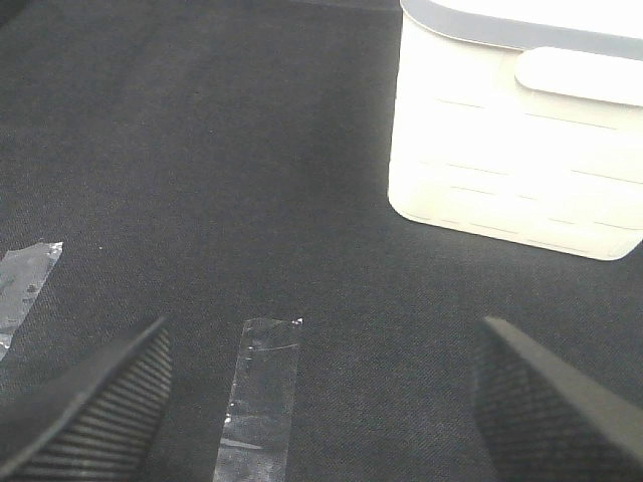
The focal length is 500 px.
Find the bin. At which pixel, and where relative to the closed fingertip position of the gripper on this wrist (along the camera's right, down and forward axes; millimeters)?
[512,141], offset (133, -89, 231)

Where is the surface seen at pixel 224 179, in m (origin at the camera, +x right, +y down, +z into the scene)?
(-0.092, -0.042, 0.476)

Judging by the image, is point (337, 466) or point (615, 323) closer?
point (337, 466)

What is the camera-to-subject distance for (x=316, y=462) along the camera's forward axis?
1.057ft

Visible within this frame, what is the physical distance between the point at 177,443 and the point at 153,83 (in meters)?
0.393

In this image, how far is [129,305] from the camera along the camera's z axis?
38.8 centimetres

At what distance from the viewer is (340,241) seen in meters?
0.435

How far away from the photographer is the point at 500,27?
0.951 feet

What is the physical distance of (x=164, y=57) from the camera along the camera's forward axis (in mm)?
597

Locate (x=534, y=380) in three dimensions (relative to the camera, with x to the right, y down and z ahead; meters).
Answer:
(0.038, 0.028, 0.091)

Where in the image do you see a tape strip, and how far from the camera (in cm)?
(263, 393), 34.9 cm

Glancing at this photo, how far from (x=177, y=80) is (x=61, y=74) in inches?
5.05

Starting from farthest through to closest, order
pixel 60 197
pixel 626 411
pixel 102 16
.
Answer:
pixel 102 16, pixel 60 197, pixel 626 411

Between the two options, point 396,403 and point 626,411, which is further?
point 396,403

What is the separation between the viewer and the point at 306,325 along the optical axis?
38.3 centimetres

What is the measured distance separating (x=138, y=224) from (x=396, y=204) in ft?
0.749

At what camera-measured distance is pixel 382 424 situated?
33.9 centimetres

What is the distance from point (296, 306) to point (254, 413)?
0.281 ft

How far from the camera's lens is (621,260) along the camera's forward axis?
0.432m
